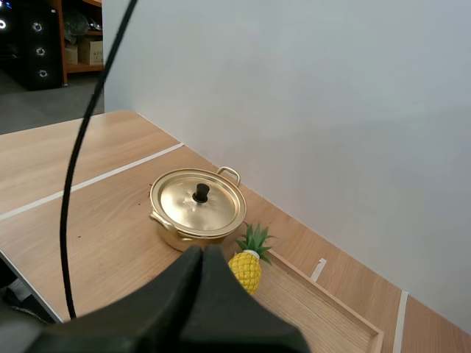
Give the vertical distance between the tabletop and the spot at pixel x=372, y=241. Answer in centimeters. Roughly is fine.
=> 6 cm
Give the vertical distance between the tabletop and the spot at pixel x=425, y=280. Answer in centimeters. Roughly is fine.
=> 5 cm
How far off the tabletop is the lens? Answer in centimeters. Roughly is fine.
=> 41 cm
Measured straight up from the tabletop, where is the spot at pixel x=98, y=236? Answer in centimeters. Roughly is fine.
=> 0 cm
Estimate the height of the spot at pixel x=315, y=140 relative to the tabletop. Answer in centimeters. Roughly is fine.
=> 19 cm
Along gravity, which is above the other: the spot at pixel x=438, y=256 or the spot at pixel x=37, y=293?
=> The spot at pixel x=438, y=256
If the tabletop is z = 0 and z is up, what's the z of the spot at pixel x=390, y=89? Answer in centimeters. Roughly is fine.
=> 33 cm
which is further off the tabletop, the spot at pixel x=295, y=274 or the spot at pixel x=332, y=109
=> The spot at pixel x=332, y=109
